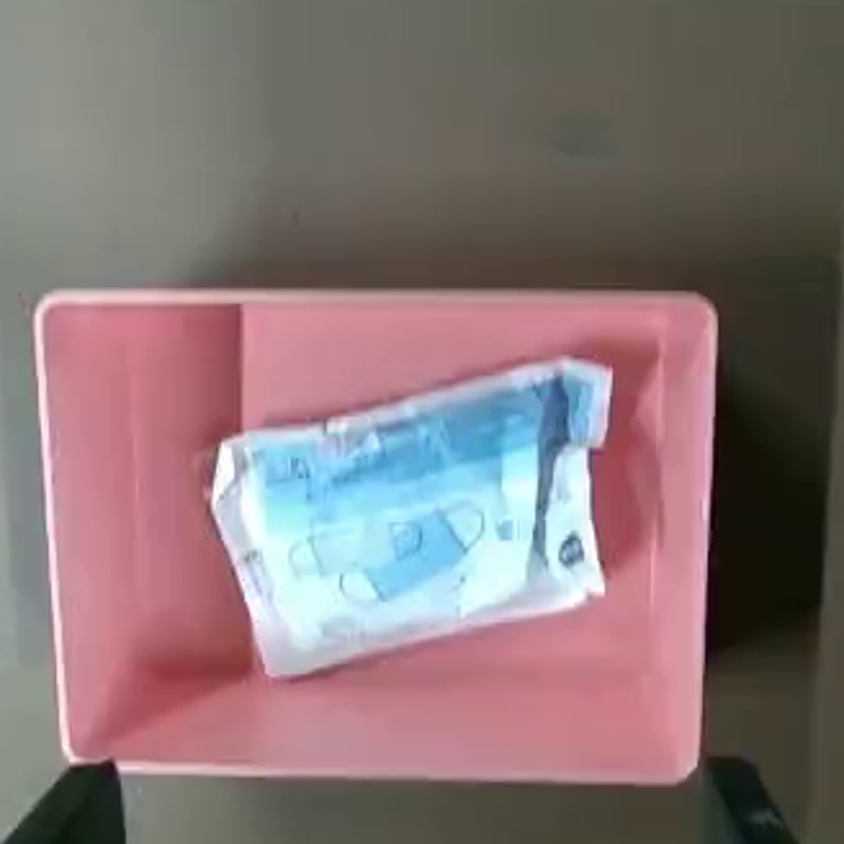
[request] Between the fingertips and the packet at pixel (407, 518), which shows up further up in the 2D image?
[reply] In the 2D image, the packet at pixel (407, 518) appears further up.
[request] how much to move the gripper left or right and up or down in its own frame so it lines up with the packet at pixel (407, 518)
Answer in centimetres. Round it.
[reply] Shift 3 centimetres left and 5 centimetres down.
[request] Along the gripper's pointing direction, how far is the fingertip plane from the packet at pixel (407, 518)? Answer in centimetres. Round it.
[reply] 40 centimetres along the approach axis.
